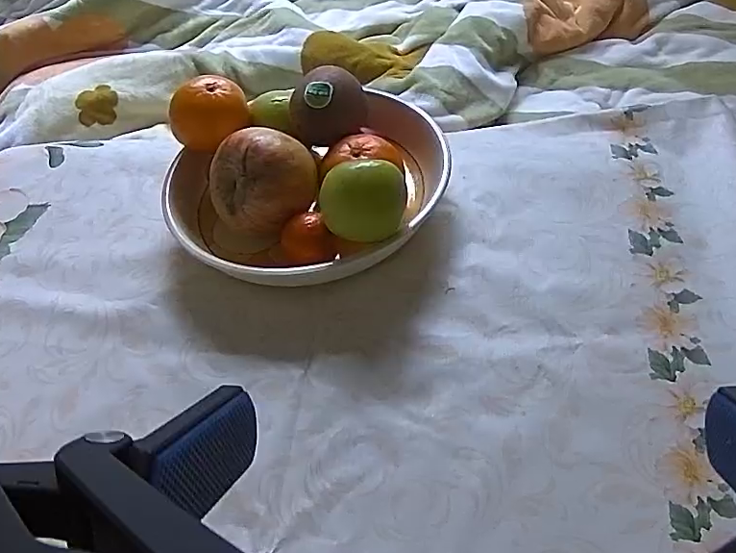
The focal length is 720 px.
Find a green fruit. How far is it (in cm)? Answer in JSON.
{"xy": [360, 194], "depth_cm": 41.0}
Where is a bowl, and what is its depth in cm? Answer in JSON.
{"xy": [201, 216], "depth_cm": 47.3}
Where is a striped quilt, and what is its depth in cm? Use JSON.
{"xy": [40, 34], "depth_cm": 94.7}
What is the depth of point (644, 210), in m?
0.485
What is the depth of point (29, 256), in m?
0.457
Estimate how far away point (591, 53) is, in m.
1.001
